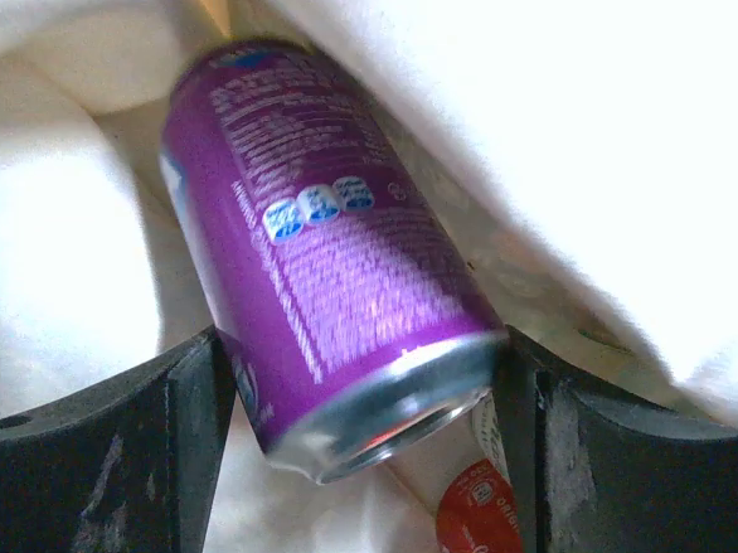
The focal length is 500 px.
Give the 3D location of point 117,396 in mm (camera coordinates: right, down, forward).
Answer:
(-45, 21, 89)

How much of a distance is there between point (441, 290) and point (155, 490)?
0.067 m

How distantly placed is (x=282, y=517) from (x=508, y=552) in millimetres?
86

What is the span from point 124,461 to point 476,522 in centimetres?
15.9

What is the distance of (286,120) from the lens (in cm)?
11.8

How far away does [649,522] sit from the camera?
6.3cm

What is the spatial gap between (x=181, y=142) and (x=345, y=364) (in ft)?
0.239

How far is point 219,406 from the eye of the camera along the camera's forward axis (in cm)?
12.7

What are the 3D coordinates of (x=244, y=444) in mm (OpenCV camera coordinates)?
(-45, 60, 180)

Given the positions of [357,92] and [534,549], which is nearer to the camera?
[534,549]

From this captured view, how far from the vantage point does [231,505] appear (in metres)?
0.184

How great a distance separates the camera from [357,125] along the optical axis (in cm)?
12.4

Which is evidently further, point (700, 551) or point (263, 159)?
point (263, 159)

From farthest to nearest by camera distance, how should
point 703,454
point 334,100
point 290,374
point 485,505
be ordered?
point 485,505, point 334,100, point 290,374, point 703,454

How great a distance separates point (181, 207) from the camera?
12.7 centimetres

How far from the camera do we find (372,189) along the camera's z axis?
4.44 inches

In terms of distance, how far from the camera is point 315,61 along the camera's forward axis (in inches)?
5.24

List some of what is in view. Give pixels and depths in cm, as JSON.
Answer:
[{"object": "purple can", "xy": [328, 239], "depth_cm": 10.5}]
